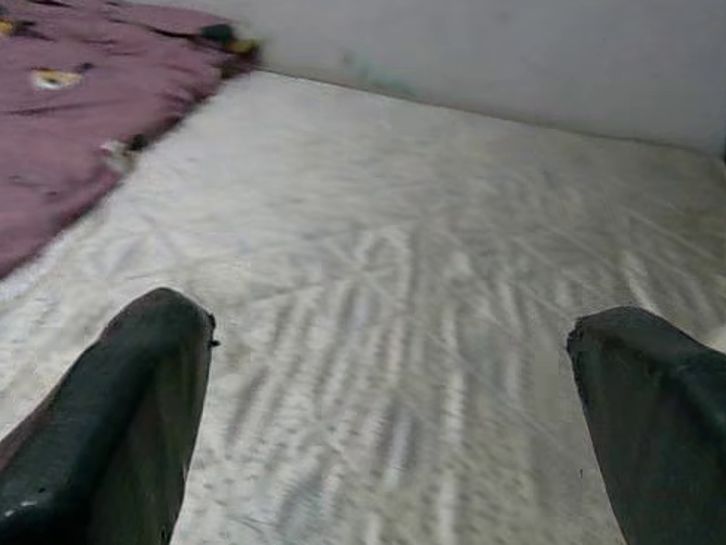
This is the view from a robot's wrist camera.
Q: How far is the surface at column 374, row 188 to the surface at column 261, row 323? Roughly is fine.
A: 37 centimetres
Q: How far back from the surface at column 394, row 504 is the surface at column 671, row 305 along the optical axis? Roughly is fine.
A: 32 centimetres
Q: Distance of the surface at column 261, row 323 from the lens? Roughly is fine.
A: 65 centimetres
Q: Work out which of the surface at column 428, row 172 and the surface at column 603, row 264 is closer to the camera.
A: the surface at column 603, row 264
Q: Quick one: the surface at column 374, row 188 nearer the lens than the surface at column 454, row 354? True or false?
A: false
Q: Say how far the surface at column 603, row 264 is from the surface at column 454, row 354. Roughly is fine.
A: 33 centimetres
